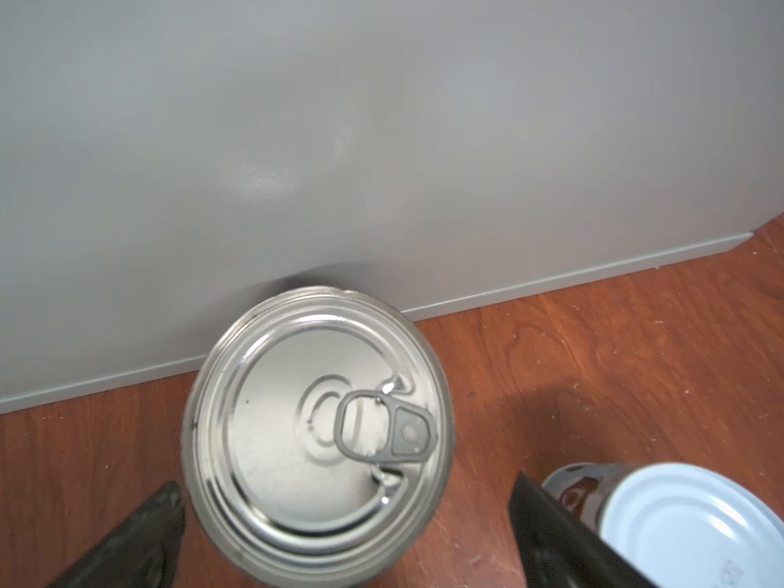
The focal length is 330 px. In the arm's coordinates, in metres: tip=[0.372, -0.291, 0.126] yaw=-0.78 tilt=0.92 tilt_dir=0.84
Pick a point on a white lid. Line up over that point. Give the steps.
White lid: at (685, 523)
Where the gripper would land: (346, 497)
Gap right in the picture ≈ 0.129 m
Gap up in the picture ≈ -0.011 m
Picture right, in the arm's axes = (cos(yaw), sin(yaw)) = (cos(-0.78), sin(-0.78)) = (0.711, -0.703)
Picture up, in the arm's axes = (-sin(yaw), cos(yaw)) = (0.703, 0.711)
Move = gap right * picture right + gap up * picture up = 0.129 * (0.711, -0.703) + (-0.011) * (0.703, 0.711) = (0.084, -0.099) m
Target = tip + move = (0.372, -0.291) + (0.084, -0.099) = (0.456, -0.390) m
Distance to move = sqrt(0.084^2 + (-0.099)^2) = 0.130 m
Lined up to begin with (within 0.02 m)? 0.130 >= 0.02, so no
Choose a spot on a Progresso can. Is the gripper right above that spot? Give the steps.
Progresso can: at (319, 435)
Where the gripper would land: (346, 497)
Gap right in the picture ≈ -0.008 m
Gap up in the picture ≈ 0.017 m
Picture right, in the arm's axes = (cos(yaw), sin(yaw)) = (cos(-0.78), sin(-0.78)) = (0.711, -0.703)
Picture up, in the arm's axes = (-sin(yaw), cos(yaw)) = (0.703, 0.711)
Move = gap right * picture right + gap up * picture up = -0.008 * (0.711, -0.703) + 0.017 * (0.703, 0.711) = (0.006, 0.018) m
Target = tip + move = (0.372, -0.291) + (0.006, 0.018) = (0.378, -0.273) m
Distance to move = sqrt(0.006^2 + 0.018^2) = 0.019 m
Lined up (within 0.02 m)? 0.019 < 0.02, so yes
